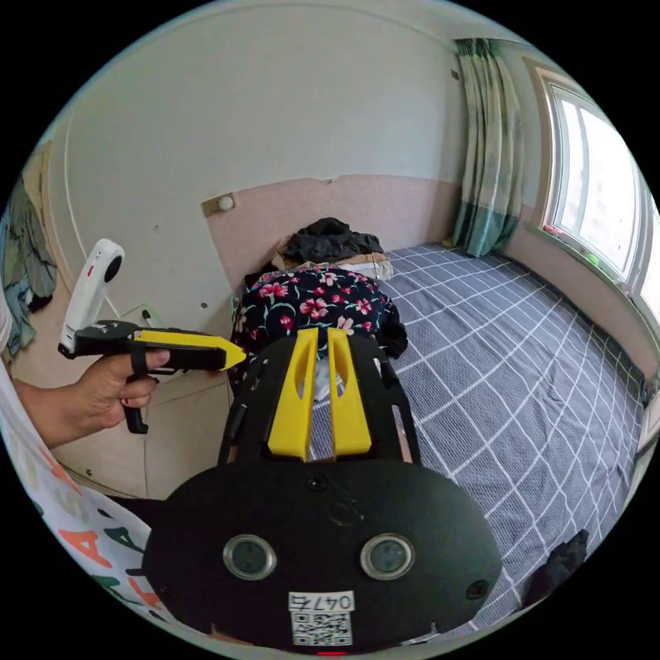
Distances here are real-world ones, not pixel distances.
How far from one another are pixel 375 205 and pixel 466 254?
2.602 feet

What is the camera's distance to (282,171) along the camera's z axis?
74.6 centimetres

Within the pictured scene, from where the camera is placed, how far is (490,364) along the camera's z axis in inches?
21.36

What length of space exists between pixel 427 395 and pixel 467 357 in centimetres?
23.3

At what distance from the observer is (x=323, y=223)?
922 mm

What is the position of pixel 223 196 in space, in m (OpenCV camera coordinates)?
(-0.505, -0.628, 0.717)

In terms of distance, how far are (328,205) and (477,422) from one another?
45.23 inches

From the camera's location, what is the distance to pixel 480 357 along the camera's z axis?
0.571 meters

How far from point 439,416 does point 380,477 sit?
53.7 centimetres

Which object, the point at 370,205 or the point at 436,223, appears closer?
the point at 370,205

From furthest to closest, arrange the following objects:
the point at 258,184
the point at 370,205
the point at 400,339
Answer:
the point at 370,205, the point at 258,184, the point at 400,339

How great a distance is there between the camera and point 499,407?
43.1cm

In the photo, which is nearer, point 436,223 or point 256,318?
point 256,318

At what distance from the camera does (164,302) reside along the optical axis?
875 millimetres

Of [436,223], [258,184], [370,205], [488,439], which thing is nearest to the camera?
[488,439]

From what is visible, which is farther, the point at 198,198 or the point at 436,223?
the point at 436,223

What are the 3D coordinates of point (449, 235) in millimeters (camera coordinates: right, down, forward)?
(1017, -811, 1372)

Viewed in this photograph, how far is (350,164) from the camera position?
826 millimetres

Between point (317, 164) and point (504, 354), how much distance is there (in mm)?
1199

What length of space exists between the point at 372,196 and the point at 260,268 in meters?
0.776

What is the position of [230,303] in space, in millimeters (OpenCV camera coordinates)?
(-585, -157, 1061)

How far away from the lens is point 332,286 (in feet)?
1.924

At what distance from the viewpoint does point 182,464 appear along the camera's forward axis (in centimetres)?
71.3
